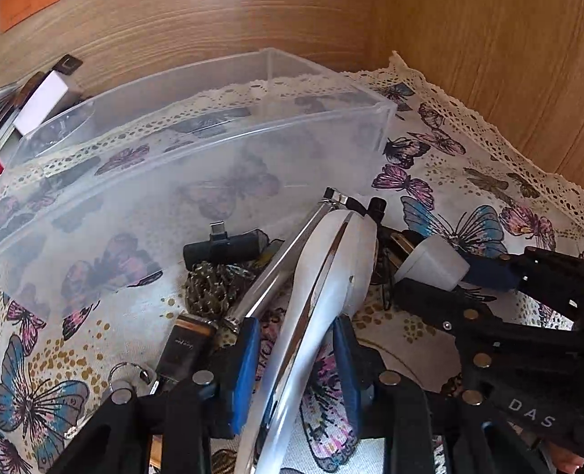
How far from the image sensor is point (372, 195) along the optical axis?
20.4 cm

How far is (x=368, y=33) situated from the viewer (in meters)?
0.352

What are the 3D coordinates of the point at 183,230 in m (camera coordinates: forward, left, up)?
(0.140, 0.058, 0.004)

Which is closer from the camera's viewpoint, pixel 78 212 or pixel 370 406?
pixel 370 406

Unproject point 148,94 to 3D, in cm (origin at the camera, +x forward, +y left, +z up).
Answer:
(21.0, 13.3, 13.5)

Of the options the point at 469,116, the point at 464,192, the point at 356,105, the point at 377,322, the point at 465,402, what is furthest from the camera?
the point at 469,116

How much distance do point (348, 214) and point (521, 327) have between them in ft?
0.318

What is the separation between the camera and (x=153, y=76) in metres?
0.188

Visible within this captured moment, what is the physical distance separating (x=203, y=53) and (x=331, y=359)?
37.2 centimetres

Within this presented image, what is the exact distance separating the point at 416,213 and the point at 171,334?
182mm

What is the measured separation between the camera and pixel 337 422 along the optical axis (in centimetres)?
10.5

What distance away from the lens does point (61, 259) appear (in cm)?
10.1

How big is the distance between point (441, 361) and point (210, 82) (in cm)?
30.2

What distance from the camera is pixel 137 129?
24.6cm

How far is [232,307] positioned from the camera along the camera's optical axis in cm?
13.8

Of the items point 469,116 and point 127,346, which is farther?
point 469,116

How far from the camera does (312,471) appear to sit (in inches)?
3.50
